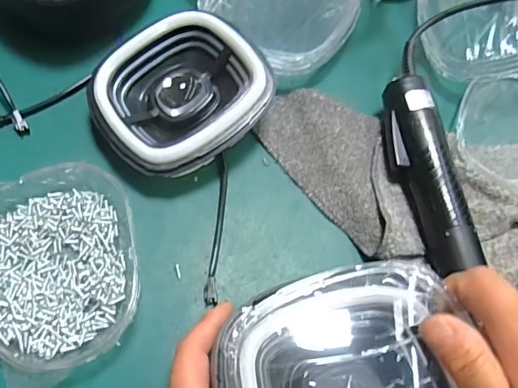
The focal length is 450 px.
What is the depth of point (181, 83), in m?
0.354
